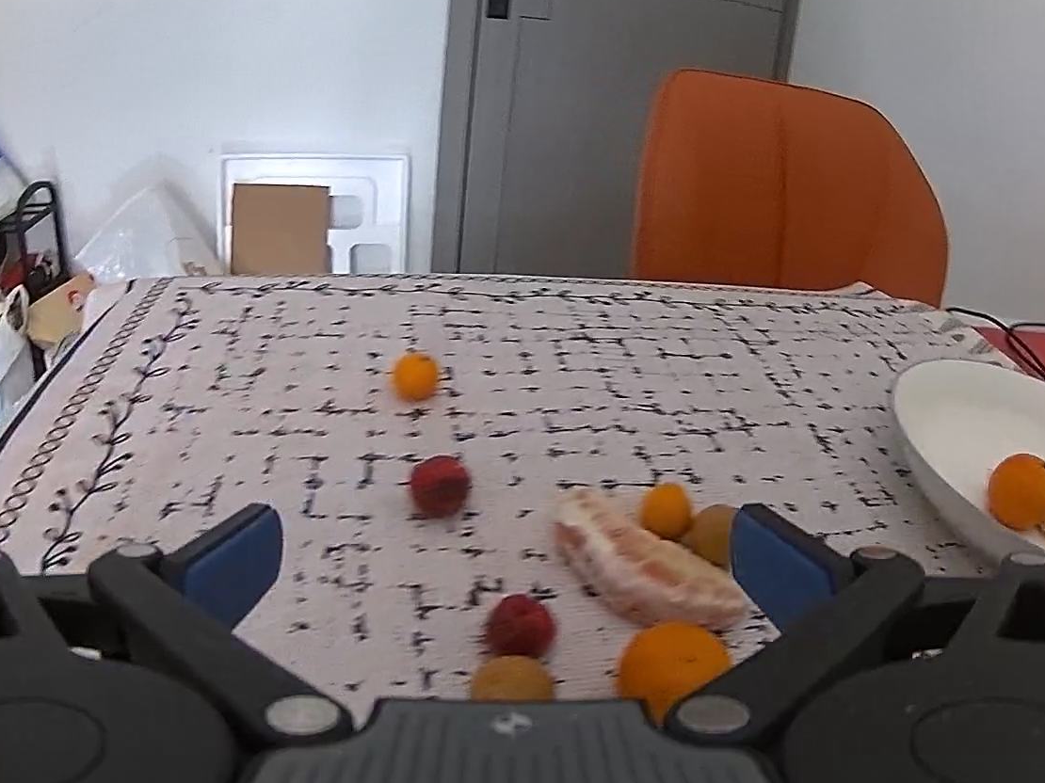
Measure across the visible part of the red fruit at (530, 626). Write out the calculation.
Actual size ≈ 2.4 cm
Edges: (486, 623), (556, 628)
Size in the image = sqrt((556 - 486)^2 + (628 - 623)^2) = 70 px
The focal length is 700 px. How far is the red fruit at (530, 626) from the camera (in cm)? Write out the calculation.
Distance = focal length * actual size / size in the image = 700 * 2.4 / 70 = 24.0 cm
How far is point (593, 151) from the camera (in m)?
1.694
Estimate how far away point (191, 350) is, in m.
0.386
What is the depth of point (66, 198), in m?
1.541
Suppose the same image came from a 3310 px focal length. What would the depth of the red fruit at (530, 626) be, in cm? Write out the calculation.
Distance = focal length * actual size / size in the image = 3310 * 2.4 / 70 = 113.5 cm
